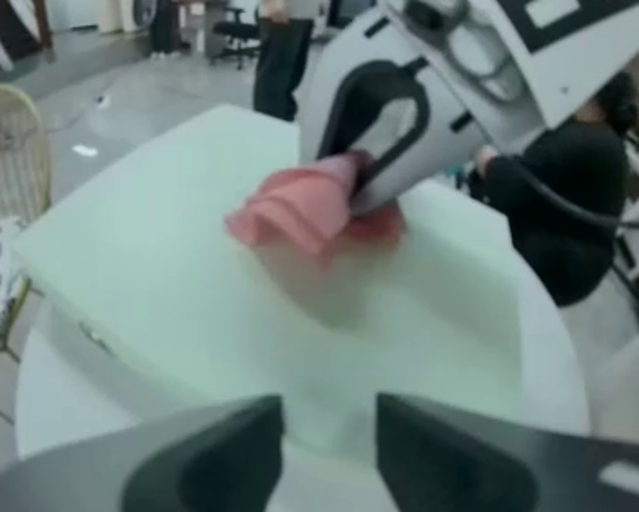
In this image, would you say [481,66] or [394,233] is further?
[394,233]

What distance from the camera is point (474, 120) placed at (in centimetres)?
11.8

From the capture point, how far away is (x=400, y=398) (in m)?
0.088

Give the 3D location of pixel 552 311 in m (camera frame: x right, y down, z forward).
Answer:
(0.268, 0.063, 0.254)

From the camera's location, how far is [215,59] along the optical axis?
97.64 inches

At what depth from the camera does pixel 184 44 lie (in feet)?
8.334

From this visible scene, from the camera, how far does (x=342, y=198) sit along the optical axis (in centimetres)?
13.7

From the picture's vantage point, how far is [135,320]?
12.1 cm

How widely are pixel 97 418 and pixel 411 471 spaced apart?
0.181m

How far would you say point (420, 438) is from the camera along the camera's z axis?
2.63 inches

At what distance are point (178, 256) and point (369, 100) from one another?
0.482ft

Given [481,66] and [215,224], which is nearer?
[481,66]

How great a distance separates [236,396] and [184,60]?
3.528 m

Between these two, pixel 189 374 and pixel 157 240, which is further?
pixel 157 240

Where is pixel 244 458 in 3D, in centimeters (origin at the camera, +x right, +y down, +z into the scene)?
(-2.2, 5.9, 6.7)

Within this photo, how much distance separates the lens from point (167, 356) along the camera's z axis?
0.115 m

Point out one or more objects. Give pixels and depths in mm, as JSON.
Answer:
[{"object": "board", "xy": [178, 289], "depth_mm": 138}, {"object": "cloth", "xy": [296, 209], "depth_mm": 128}]

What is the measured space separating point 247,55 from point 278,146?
10.138 ft
